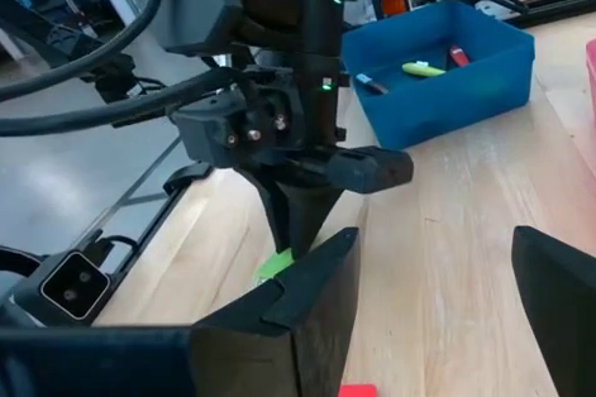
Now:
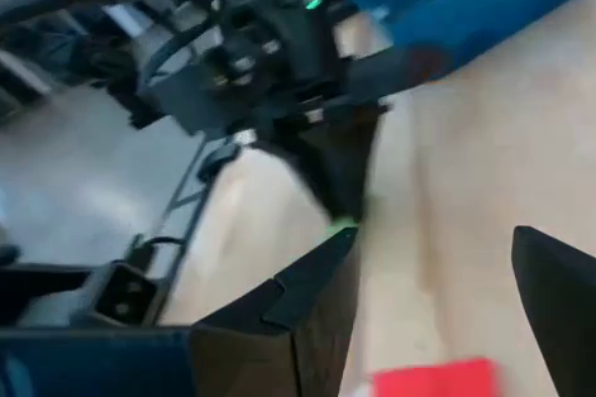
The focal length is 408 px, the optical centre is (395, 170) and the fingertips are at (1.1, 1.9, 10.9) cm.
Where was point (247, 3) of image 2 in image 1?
[272, 72]
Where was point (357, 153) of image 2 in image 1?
[318, 207]
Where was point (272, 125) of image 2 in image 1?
[259, 167]
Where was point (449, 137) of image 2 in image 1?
[393, 204]
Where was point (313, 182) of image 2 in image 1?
[273, 218]
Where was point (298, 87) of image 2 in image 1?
[292, 147]
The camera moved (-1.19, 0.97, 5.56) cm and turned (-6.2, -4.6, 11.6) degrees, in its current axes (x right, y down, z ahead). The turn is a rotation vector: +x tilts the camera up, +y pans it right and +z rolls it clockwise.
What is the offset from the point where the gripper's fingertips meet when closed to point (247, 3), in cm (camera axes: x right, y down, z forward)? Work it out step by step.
Match in image 1: (272, 72)
Lens distortion: small
Corrected for the turn = (272, 72) rotated by (6.2, 4.6, -11.6) degrees = (282, 51)
Shift in y = 51 - 3 = 48 px
Pixels from centre = 51 - 170 = -119 px
Depth = (focal length * move down - pixels from centre * move ahead) / shift = (408 * 0.97 - (-119) * 5.56) / 48 = (395.76 - (-661.64)) / 48 = 1057.4 / 48 = 22.0 cm
Right of the camera ≈ -8.1 cm
Down from the camera ≈ -9.2 cm
From the fingertips = (right, down, depth) - fingertips = (-8.1, -9.2, 22.0) - (1.1, 1.9, 10.9) = (-9.2, -11.1, 11.1) cm
Between the fingers? no
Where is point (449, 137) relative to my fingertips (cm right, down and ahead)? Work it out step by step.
Match in image 1: (393, 204)
Lens distortion: small
Corrected for the turn = (393, 204) rotated by (6.2, 4.6, -11.6) degrees = (428, 156)
Shift in x = 428 - 449 = -21 px
Pixels from centre = 428 - 395 = 33 px
Depth = (focal length * move right - pixels from centre * move ahead) / shift = (408 * (-1.19) - 33 * 5.56) / (-21) = (-485.52 - 183.48) / (-21) = -669 / (-21) = 31.9 cm
Right of the camera = (x - centre x) * depth / focal length = (449 - 395) * 31.9 / 408 = 4.2 cm
Down from the camera = (y - centre y) * depth / focal length = (137 - 170) * 31.9 / 408 = -2.6 cm
From the fingertips = (right, down, depth) - fingertips = (4.2, -2.6, 31.9) - (1.1, 1.9, 10.9) = (3.1, -4.5, 21.0) cm
Between the fingers? no
